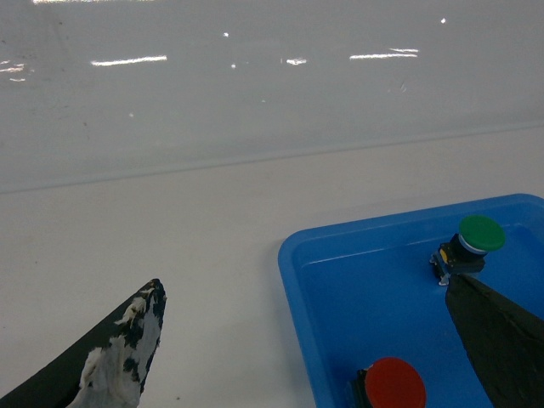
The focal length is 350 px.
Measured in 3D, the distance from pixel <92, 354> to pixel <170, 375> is 24.8 cm.
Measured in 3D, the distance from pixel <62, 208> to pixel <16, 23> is 19.7 cm.
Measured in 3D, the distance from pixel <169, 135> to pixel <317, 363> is 32.9 cm.
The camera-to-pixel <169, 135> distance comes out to 44.4 cm.
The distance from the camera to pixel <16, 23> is 34.9 cm.
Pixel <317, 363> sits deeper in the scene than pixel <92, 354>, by 19.6 cm.
